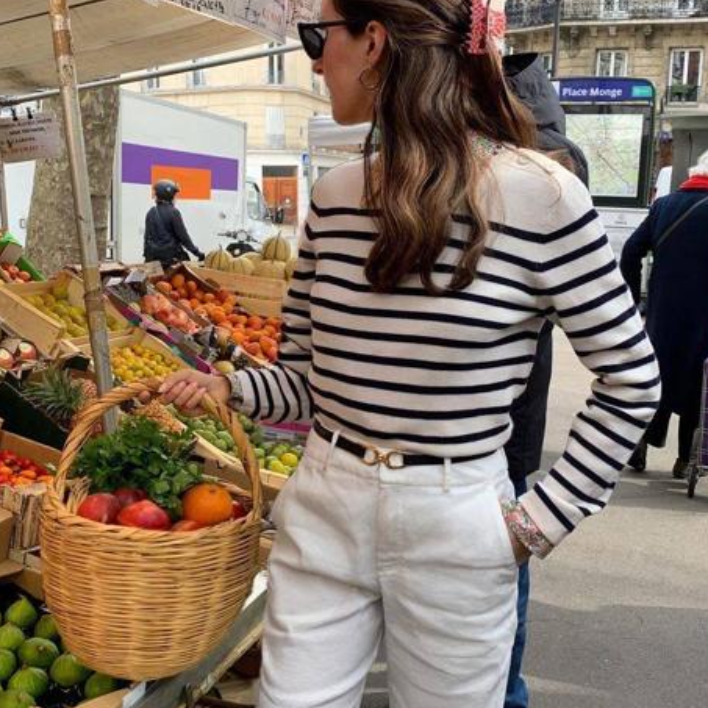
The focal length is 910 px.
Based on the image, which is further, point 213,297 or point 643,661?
point 213,297

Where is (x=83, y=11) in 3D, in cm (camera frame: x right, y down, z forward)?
(-138, -174, 466)

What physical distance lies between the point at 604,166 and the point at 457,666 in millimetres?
15500

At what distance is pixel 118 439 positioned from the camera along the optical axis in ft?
6.86

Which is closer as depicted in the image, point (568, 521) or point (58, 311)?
point (568, 521)

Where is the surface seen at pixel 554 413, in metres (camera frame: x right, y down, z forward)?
(1.74, 0.52, 7.91)

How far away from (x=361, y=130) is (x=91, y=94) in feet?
7.96

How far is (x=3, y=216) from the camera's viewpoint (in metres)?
6.72

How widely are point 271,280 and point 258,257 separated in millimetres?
770

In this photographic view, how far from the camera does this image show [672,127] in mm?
20245

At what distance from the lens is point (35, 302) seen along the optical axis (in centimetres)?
455

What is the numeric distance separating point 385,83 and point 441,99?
102mm

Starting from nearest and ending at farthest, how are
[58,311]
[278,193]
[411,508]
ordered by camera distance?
[411,508]
[58,311]
[278,193]

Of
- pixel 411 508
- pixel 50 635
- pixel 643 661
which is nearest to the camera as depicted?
pixel 411 508

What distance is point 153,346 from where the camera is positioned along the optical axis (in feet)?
15.1

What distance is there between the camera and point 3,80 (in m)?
5.89

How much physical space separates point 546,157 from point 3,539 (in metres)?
1.82

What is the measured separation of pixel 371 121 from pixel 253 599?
5.01ft

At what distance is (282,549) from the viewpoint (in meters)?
1.69

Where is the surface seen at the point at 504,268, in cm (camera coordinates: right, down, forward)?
(25, -14, 152)

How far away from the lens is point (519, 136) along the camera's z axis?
1.62 meters

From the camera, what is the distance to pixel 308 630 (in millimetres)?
1642

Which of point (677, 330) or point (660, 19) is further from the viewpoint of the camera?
point (660, 19)
